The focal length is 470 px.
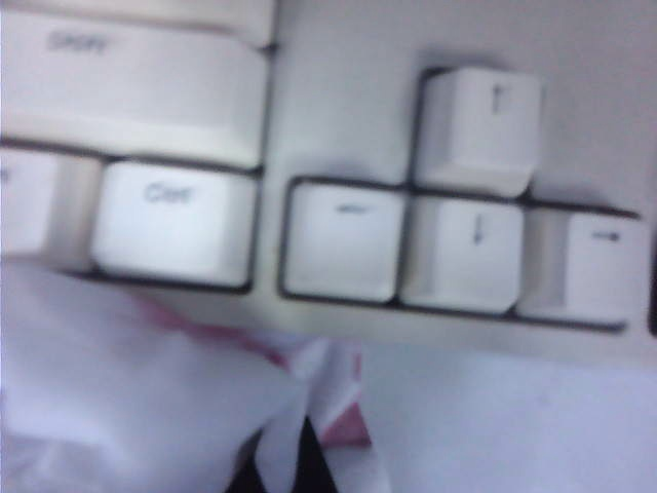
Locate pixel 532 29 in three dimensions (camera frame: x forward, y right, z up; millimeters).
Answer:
(73, 31, 34)

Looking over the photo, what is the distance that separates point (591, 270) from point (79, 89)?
8.3 cm

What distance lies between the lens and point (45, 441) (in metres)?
0.078

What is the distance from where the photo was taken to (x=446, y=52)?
0.245 ft

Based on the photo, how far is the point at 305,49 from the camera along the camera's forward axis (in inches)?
2.97

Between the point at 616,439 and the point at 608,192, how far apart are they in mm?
65

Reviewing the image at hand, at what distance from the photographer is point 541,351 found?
0.077 metres

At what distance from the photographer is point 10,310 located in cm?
7.4

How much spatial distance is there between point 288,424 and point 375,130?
5.6cm

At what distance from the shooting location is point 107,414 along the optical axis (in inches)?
3.08

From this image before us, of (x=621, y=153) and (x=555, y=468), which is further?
(x=555, y=468)

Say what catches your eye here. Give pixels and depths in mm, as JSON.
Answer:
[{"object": "wipes", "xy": [123, 395], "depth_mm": 79}]

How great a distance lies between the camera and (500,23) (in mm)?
74

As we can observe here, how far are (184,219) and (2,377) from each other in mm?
38

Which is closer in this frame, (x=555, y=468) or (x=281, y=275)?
(x=281, y=275)

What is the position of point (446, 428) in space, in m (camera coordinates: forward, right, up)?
(0.106, 0.025, -0.041)

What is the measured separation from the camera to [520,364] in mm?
107
